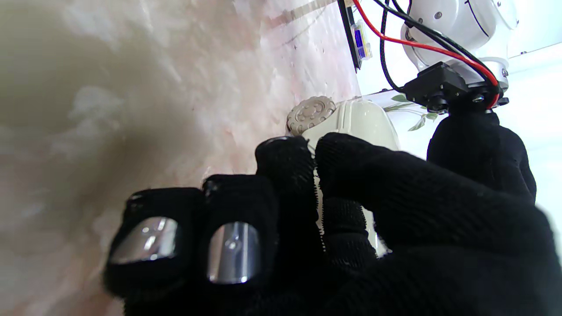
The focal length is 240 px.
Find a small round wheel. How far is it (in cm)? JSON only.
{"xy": [311, 113], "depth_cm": 26.4}
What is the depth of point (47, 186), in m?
0.086
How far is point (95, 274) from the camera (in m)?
0.095
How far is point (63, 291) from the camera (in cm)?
8.6
